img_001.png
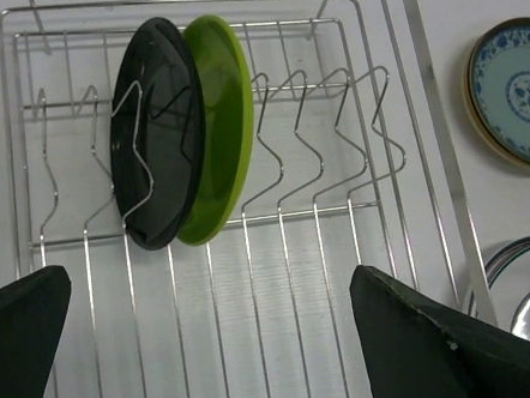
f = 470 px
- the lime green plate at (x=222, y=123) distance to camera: 26 centimeters
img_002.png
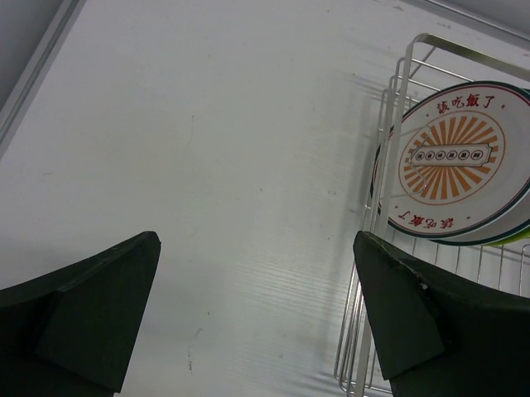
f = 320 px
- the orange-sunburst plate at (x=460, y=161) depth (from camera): 33 centimeters
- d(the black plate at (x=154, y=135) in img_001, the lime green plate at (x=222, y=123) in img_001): 5 centimeters
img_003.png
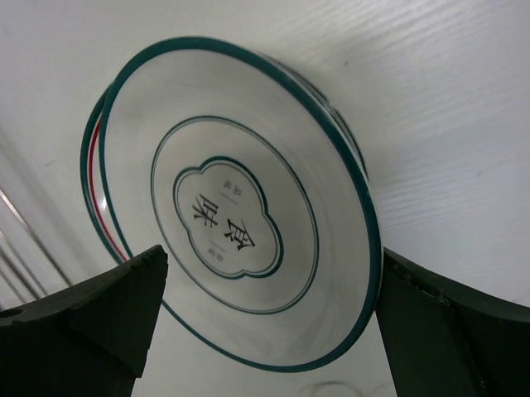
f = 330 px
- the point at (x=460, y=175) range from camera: 17 centimeters
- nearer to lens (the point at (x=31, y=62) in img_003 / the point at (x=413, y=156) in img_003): the point at (x=413, y=156) in img_003
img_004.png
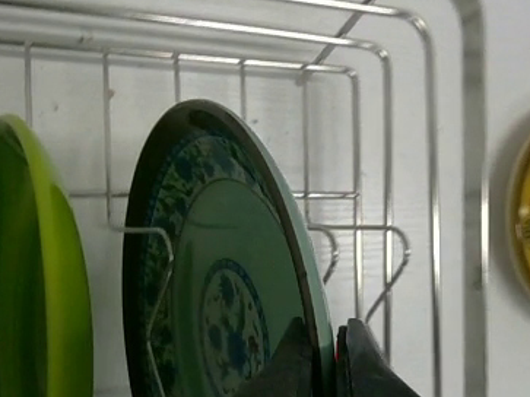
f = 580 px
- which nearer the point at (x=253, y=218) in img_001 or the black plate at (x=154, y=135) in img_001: the black plate at (x=154, y=135) in img_001
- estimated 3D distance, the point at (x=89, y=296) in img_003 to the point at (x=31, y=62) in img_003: 20 centimeters
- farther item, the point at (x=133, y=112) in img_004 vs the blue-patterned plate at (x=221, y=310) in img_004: the point at (x=133, y=112) in img_004
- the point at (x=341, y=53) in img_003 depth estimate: 16 centimeters
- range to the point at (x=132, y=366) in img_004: 24 centimeters
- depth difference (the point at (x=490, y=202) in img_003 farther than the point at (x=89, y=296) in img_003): 9 centimeters
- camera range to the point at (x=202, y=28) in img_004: 29 centimeters
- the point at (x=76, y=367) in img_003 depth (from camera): 8 centimeters
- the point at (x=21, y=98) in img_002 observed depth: 38 centimeters
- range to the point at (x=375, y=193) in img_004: 31 centimeters
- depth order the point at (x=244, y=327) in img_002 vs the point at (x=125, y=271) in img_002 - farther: the point at (x=244, y=327) in img_002
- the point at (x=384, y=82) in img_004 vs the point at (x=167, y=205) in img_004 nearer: the point at (x=167, y=205) in img_004
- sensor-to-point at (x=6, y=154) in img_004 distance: 19 centimeters
